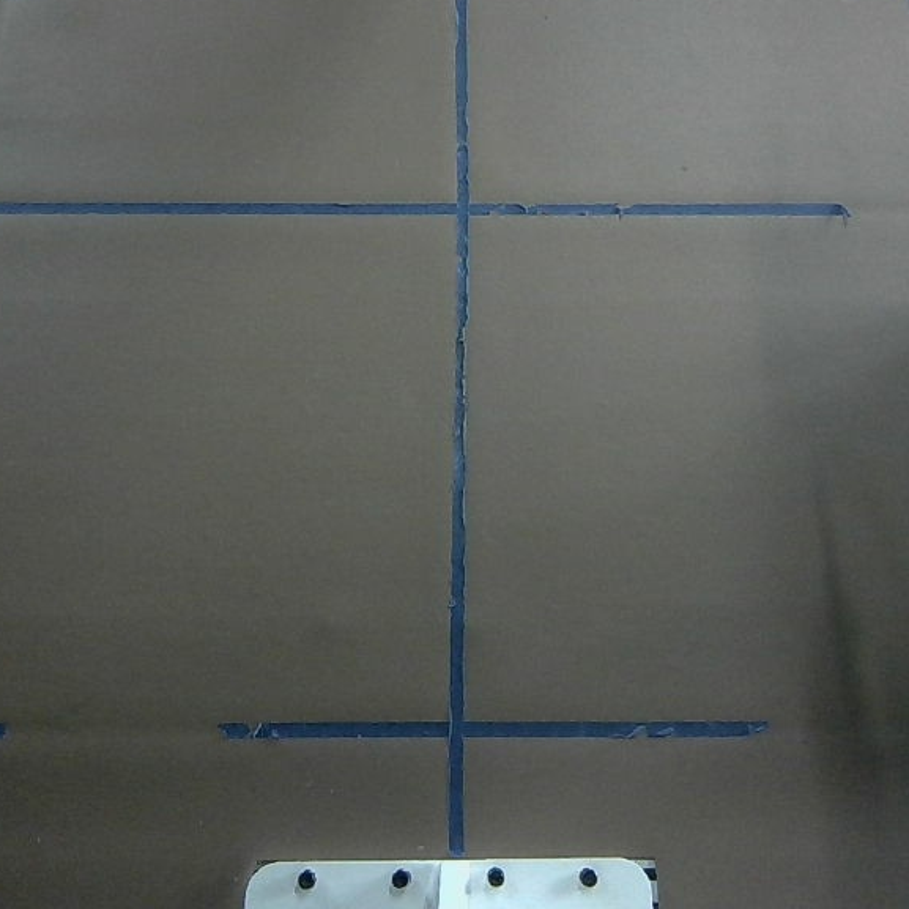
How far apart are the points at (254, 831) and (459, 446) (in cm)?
29.6
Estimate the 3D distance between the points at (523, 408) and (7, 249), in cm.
43.4
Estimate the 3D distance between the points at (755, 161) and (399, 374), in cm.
34.8
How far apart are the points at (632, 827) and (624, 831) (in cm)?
0.6
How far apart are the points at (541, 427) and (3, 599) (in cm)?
40.6
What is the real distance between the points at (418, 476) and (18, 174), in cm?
41.7
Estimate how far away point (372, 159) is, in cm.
91.4
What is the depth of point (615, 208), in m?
0.90
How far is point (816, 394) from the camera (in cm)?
84.9
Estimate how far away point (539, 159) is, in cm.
91.4
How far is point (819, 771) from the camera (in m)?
0.75
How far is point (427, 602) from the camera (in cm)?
78.7
